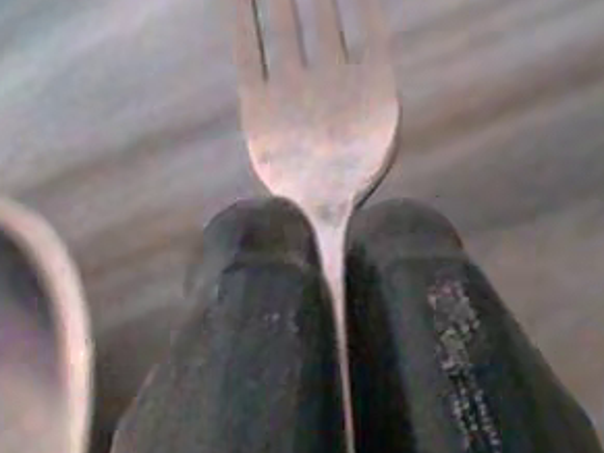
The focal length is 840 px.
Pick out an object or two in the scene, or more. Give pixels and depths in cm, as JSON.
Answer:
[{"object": "four-tined metal fork", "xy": [304, 55], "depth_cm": 13.2}]

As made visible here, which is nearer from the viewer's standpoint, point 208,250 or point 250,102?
point 208,250

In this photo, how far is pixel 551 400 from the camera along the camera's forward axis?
66mm

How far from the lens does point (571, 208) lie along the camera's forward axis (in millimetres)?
125

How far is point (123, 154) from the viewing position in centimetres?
19.3

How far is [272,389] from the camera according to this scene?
63 mm

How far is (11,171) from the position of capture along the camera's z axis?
21.8 centimetres

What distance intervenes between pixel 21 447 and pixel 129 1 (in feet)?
0.46

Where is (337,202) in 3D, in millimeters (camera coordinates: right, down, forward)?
(5, -3, 115)

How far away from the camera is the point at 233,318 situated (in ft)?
0.23

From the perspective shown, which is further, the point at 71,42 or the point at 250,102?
the point at 71,42

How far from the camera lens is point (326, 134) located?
4.77 inches

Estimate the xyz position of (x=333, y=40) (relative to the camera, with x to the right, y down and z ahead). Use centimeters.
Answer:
(0.5, -2.9, 13.1)

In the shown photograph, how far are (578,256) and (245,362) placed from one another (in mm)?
70

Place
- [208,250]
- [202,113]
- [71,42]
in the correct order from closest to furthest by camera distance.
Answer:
[208,250], [202,113], [71,42]

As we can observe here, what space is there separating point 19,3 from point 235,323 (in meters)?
0.26

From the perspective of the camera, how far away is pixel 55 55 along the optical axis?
0.25 metres
